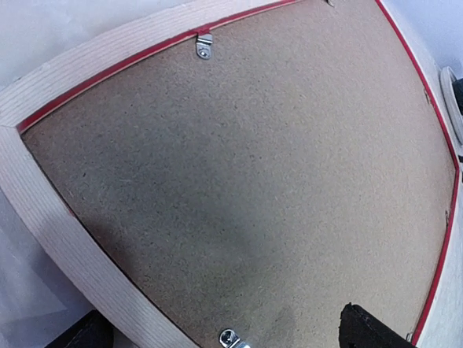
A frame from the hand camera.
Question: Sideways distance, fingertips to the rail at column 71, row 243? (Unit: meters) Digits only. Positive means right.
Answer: -0.051

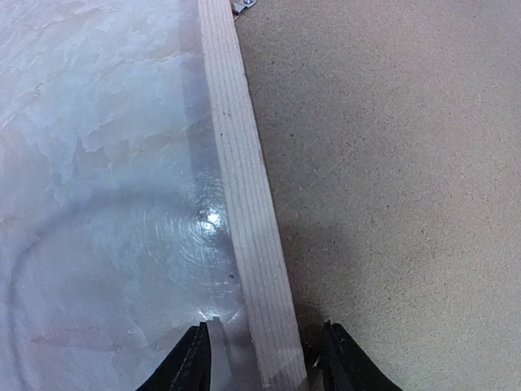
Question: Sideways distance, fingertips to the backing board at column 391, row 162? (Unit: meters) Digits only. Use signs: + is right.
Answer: +0.052

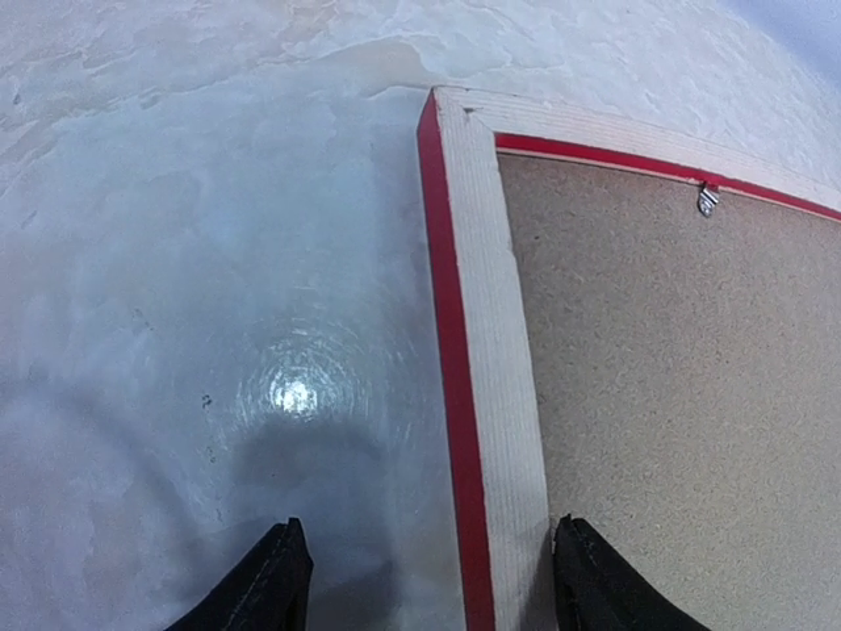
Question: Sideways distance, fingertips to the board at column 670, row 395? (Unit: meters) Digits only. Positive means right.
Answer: +0.075

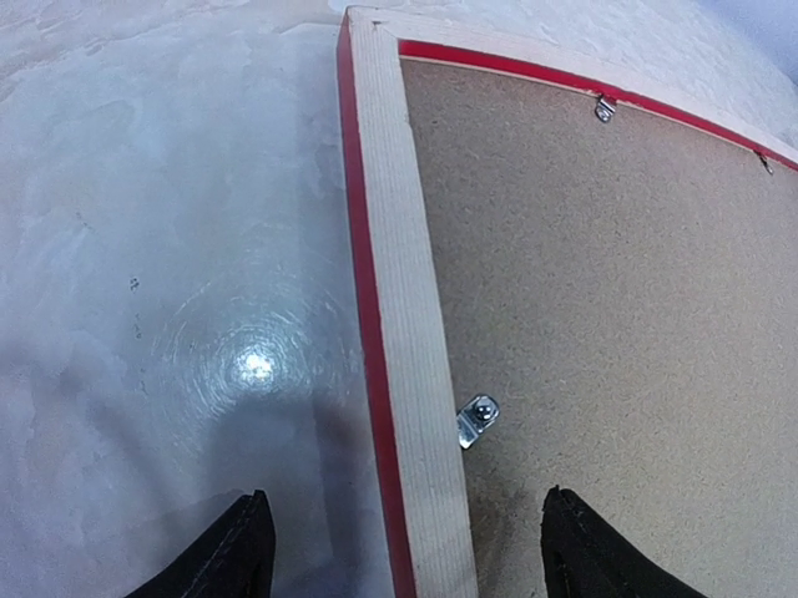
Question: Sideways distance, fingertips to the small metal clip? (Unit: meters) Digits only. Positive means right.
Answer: +0.019

